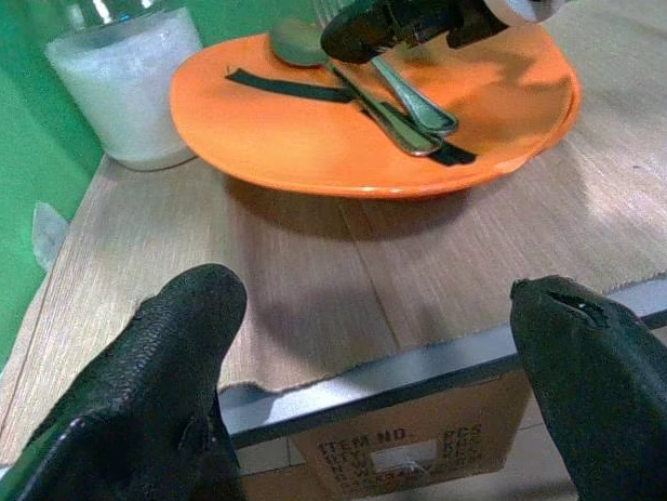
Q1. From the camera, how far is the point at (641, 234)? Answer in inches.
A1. 8.7 in

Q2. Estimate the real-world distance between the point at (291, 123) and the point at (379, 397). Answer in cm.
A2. 14.8 cm

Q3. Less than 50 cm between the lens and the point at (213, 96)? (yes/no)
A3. yes

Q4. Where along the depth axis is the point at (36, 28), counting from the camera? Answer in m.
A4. 0.275 m

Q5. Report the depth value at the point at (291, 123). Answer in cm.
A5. 24.0 cm

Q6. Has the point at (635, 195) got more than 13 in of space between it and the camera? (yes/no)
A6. no

